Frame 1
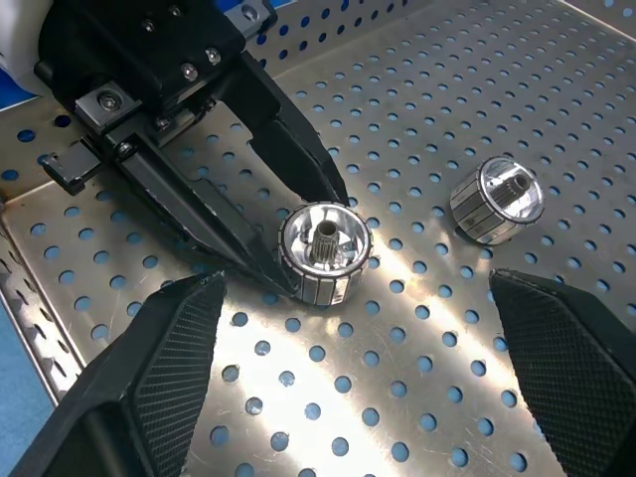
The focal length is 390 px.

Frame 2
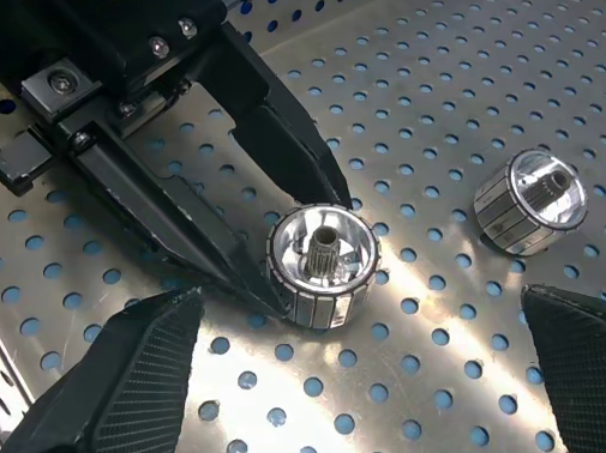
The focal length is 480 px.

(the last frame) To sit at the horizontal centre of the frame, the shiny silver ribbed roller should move left.
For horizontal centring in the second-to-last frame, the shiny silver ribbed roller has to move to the left.
